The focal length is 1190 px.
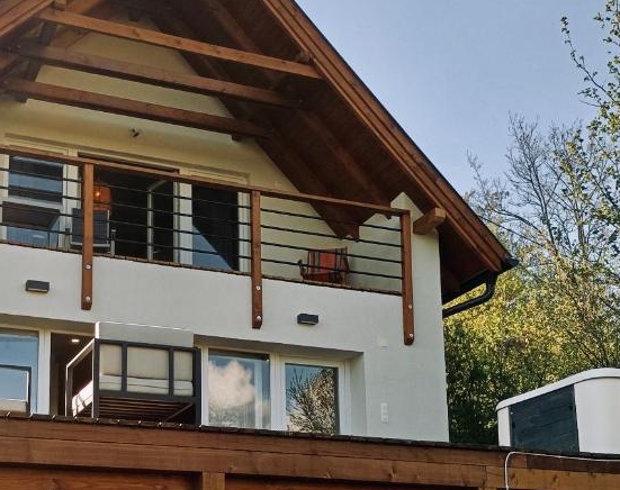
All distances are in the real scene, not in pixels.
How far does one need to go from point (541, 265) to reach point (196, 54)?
10.1 m

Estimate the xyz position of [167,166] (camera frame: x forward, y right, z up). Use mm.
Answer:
(12376, -1489, 815)

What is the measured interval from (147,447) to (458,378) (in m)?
12.2

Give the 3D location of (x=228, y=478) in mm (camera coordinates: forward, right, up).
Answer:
(6950, -475, -1370)

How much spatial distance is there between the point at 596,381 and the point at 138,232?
501 centimetres

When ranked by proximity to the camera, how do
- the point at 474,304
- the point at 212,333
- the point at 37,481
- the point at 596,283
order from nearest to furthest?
the point at 37,481 → the point at 212,333 → the point at 474,304 → the point at 596,283

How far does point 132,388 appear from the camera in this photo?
25.5 ft

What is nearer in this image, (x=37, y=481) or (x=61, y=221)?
(x=37, y=481)

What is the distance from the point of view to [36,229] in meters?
10.9

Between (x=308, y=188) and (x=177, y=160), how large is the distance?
148 centimetres

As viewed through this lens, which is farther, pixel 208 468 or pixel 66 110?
pixel 66 110

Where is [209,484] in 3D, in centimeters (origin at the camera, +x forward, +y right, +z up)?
(680, -57, -138)

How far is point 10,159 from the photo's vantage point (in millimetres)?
11527

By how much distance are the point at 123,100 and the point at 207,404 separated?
316 cm

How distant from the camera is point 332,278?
1223 cm

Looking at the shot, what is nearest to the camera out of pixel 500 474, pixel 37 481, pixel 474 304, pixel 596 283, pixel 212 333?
pixel 37 481

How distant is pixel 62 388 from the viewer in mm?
10726

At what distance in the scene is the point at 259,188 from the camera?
37.5 feet

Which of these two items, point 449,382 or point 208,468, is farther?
point 449,382

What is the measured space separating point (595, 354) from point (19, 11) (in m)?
10.9

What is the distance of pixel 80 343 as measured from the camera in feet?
35.0

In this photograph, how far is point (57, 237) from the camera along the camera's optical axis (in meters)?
11.2

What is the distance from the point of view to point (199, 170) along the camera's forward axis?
12.5m
